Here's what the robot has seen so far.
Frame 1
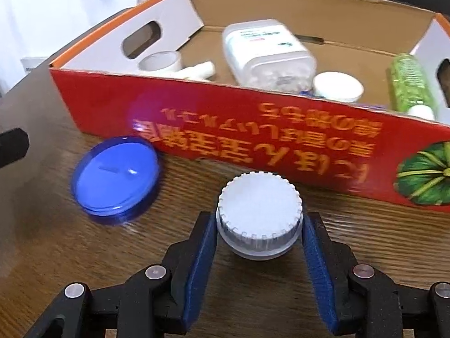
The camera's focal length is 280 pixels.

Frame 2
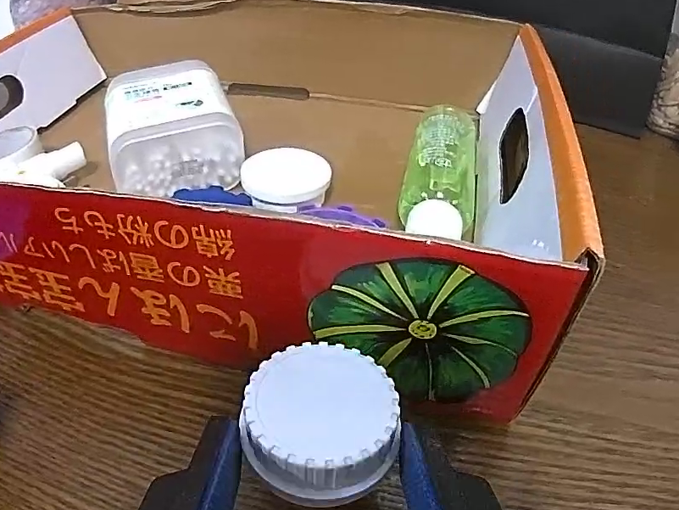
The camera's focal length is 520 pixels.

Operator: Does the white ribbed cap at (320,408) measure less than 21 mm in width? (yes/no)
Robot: No
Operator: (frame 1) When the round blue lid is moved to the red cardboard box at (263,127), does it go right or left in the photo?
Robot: Right
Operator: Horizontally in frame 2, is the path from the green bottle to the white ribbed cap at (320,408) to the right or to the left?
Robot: Left
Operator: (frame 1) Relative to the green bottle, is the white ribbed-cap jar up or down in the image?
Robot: Down
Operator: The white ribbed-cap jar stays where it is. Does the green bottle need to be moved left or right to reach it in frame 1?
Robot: Left
